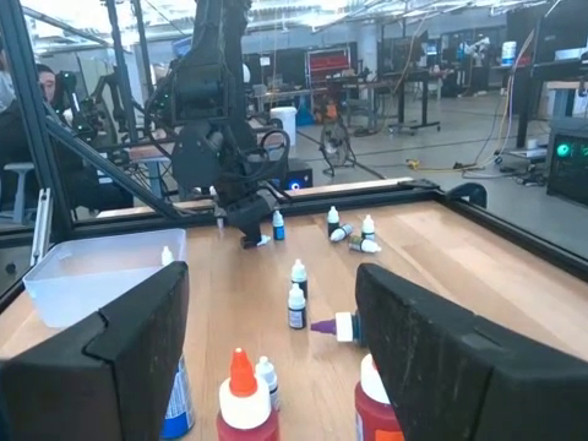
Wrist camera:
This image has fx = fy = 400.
To line up with the blue bottle near (179, 418), should the gripper head left or head right?
Left.
which direction does the blue bottle near (179, 418) need to be dragged to reach the tiny white bottle near (268, 368), right or left?
Right.
would the gripper's fingertips end up short of the blue bottle near (179, 418) after going 93 mm forward? Answer yes or no.
Yes.
Does moving the gripper forward 30 mm result in the fingertips stopping short of the pink bottle near (246, 420)? Answer yes or no.
Yes.
